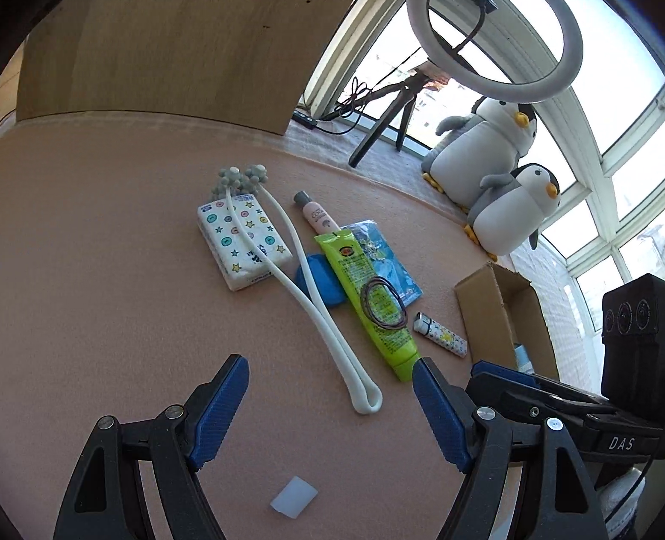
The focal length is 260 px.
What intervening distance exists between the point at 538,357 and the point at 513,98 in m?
0.400

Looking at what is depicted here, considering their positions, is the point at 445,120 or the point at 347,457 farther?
the point at 445,120

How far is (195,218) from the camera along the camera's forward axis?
215mm

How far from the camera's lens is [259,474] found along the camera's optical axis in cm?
13.2

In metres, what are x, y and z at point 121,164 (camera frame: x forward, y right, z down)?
(0.202, -0.230, -0.120)

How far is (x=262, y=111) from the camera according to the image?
0.312m

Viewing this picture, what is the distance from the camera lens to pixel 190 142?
262 millimetres

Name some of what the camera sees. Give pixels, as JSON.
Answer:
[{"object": "counter", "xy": [95, 273]}]

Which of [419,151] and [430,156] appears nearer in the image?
[430,156]

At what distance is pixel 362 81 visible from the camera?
14.84 inches

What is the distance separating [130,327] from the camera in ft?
0.472

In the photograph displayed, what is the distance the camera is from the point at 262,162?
29.4 centimetres

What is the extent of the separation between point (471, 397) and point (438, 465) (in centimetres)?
15.2

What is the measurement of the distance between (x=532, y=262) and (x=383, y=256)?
67.4 centimetres

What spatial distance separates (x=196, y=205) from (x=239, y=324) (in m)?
0.125

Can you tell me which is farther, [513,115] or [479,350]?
[513,115]

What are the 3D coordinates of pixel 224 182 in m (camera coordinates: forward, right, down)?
(0.197, -0.089, -0.074)

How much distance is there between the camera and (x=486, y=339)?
267 millimetres
